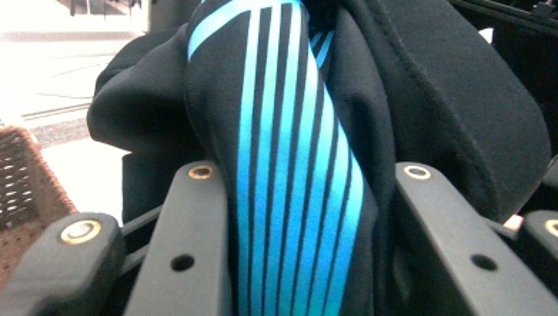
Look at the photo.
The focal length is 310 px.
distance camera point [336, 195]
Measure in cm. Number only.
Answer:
7.0
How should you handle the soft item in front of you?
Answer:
Grip a fold of it firmly and lift slowly so it doesn't snag or slip.
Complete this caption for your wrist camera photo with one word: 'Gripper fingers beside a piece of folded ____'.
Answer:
Fabric
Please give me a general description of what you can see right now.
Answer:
A piece of dark fabric with bright stripes fills the middle of the view, bunched up between grey gripper fingers. Part of a brownish basket with holes shows at the left edge. The background on the upper left is very bright and washed out.
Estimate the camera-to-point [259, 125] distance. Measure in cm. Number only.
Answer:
7.3
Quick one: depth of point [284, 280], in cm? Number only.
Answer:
7.3
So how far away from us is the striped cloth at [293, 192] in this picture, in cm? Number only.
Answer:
7.2
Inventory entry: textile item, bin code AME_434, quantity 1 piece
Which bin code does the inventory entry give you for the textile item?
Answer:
Bin code AME_434
